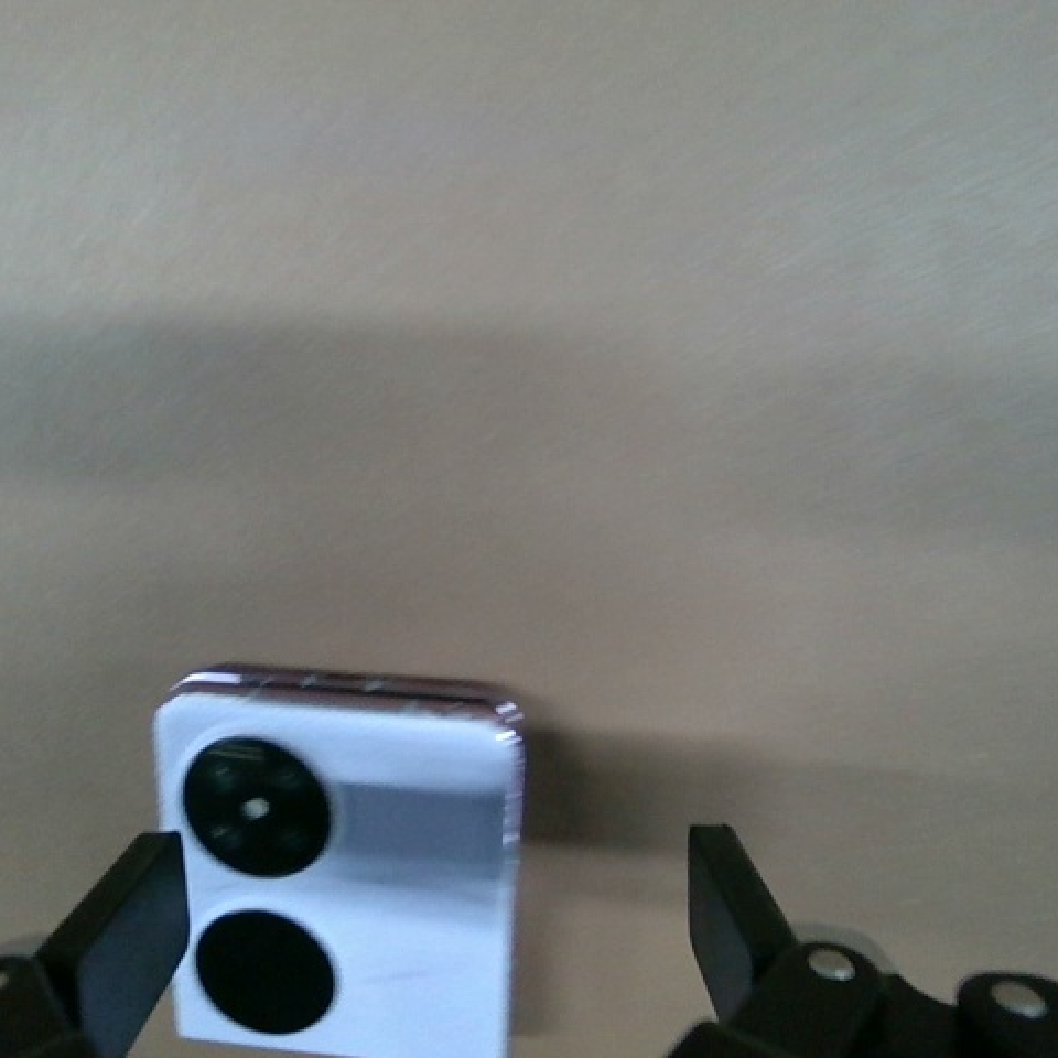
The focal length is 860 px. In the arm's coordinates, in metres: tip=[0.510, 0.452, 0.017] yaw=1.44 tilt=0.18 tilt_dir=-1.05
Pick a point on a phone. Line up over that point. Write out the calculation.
Phone: at (344, 805)
Where the gripper would land: (438, 842)
Error right in the picture ≈ -0.016 m
Error up in the picture ≈ 0.010 m
Picture right, in the arm's axes = (cos(yaw), sin(yaw)) = (cos(1.44), sin(1.44)) = (0.130, 0.991)
Picture up, in the arm's axes = (-sin(yaw), cos(yaw)) = (-0.991, 0.130)
Move = error right × picture right + error up × picture up = -0.016 × (0.130, 0.991) + 0.010 × (-0.991, 0.130) = (-0.012, -0.015) m
Target = tip + move = (0.510, 0.452) + (-0.012, -0.015) = (0.498, 0.437) m
Distance to move = √((-0.012)² + (-0.015)²) = 0.019 m
Lined up to begin with (within 0.02 m)? 0.019 < 0.02, so yes
